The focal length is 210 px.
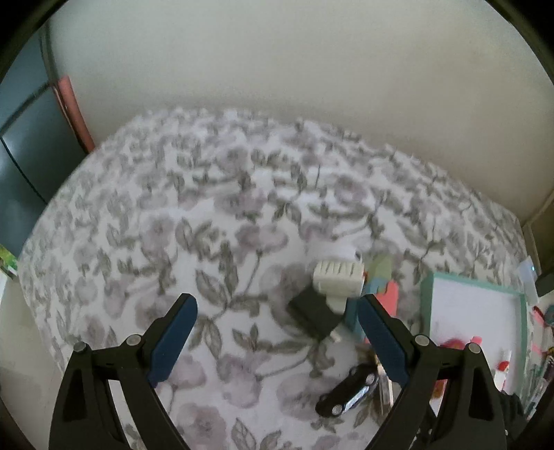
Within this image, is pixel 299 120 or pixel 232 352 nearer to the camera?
pixel 232 352

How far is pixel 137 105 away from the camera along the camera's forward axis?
565mm

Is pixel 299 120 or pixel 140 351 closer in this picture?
pixel 140 351

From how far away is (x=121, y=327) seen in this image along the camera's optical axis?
0.204 meters

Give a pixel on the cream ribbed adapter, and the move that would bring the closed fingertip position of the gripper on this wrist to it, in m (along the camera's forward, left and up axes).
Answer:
[338, 279], offset (0.062, -0.059, -0.004)

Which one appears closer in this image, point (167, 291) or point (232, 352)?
point (232, 352)

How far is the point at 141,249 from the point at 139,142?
0.339 meters

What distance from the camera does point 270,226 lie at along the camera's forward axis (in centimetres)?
28.1

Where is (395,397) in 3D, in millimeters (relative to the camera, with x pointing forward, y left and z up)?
(162, -136, -182)

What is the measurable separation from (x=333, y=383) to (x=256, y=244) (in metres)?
0.189

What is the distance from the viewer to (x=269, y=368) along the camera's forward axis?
192 millimetres

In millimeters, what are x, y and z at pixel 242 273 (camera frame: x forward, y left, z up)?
(247, 40, -42)

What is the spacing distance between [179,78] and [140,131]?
0.197 metres

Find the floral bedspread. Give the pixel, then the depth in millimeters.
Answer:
(208,225), 282 millimeters

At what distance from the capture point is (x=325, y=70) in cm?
33.9

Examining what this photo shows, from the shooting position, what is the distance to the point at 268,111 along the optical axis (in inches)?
18.05

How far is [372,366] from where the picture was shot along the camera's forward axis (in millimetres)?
171

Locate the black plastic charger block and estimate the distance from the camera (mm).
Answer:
(313, 313), 186 mm

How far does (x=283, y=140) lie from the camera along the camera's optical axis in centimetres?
38.5

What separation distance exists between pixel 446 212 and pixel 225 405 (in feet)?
1.445
